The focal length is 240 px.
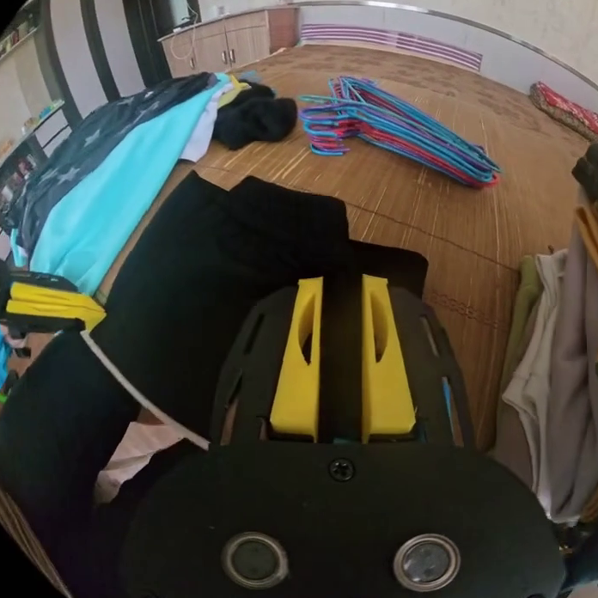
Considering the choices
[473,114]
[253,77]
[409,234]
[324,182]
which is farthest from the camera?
[253,77]

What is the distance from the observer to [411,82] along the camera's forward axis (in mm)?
657

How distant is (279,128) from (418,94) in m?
0.594

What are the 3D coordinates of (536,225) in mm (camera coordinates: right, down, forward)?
(437, -133, 293)

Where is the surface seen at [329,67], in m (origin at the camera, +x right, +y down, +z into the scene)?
(0.089, -1.064, 0.799)

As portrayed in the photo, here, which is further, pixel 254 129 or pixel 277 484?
pixel 254 129

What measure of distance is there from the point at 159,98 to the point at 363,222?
21.36 inches

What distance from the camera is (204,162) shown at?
1.417 ft

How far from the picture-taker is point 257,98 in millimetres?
405

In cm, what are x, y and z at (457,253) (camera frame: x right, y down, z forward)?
(21.9, -6.1, 28.4)

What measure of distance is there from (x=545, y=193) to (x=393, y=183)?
0.405 m

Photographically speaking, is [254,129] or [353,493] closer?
[353,493]

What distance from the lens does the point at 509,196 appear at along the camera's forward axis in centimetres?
32.9

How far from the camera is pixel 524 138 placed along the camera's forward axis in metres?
0.452

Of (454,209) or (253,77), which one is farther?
(253,77)

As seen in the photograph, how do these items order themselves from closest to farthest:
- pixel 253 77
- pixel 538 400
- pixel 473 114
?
pixel 538 400 → pixel 473 114 → pixel 253 77

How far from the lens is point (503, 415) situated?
0.167 metres

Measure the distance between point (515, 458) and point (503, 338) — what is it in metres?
0.149

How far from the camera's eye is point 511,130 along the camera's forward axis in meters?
0.476

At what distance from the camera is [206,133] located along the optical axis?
0.436 m

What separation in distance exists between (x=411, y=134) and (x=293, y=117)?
0.867ft

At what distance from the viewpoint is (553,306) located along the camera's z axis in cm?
16.7

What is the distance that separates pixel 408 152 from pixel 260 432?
490 mm
